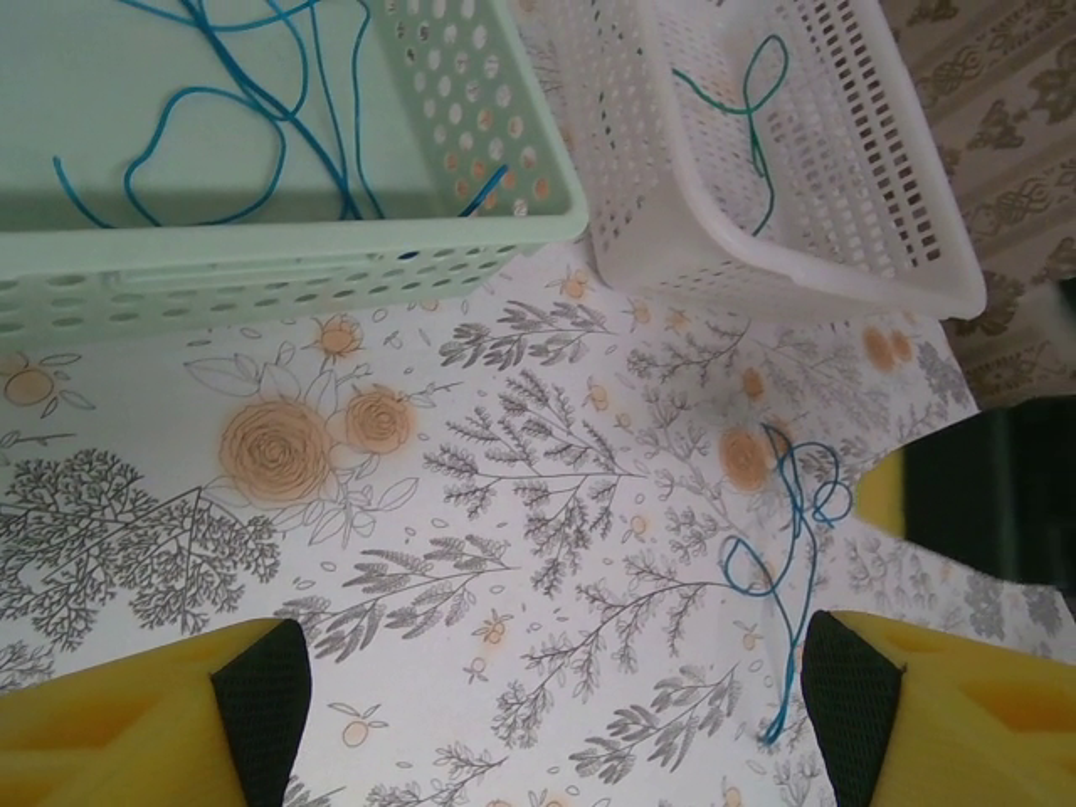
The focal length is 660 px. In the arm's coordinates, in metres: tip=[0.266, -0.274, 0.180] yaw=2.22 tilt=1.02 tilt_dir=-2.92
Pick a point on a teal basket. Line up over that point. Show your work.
Teal basket: at (454, 105)
Where the gripper would land: (282, 680)
Error right in the image: about 0.027 m
Error up in the image: about 0.239 m
Image right, in the arm's axes = (cos(yaw), sin(yaw)) = (cos(2.22), sin(2.22)) = (-0.605, 0.797)
Image up, in the arm's axes = (-sin(yaw), cos(yaw)) = (-0.797, -0.605)
Move = error right * image right + error up * image up = 0.027 * (-0.605, 0.797) + 0.239 * (-0.797, -0.605) = (-0.207, -0.123) m
Target = tip + move = (0.266, -0.274) + (-0.207, -0.123) = (0.059, -0.397) m
Length of the move = sqrt((-0.207)^2 + (-0.123)^2) = 0.241 m
Lined up before the move (within 0.02 m)? 0.241 >= 0.02, so no
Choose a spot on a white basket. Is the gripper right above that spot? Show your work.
White basket: at (865, 234)
Where the gripper would land: (282, 680)
Error right in the image: about 0.326 m
Error up in the image: about 0.284 m
Image right, in the arm's axes = (cos(yaw), sin(yaw)) = (cos(2.22), sin(2.22)) = (-0.605, 0.797)
Image up, in the arm's axes = (-sin(yaw), cos(yaw)) = (-0.797, -0.605)
Move = error right * image right + error up * image up = 0.326 * (-0.605, 0.797) + 0.284 * (-0.797, -0.605) = (-0.424, 0.088) m
Target = tip + move = (0.266, -0.274) + (-0.424, 0.088) = (-0.158, -0.186) m
Length of the move = sqrt((-0.424)^2 + 0.088^2) = 0.433 m
Lined up (within 0.02 m)? 0.433 >= 0.02, so no
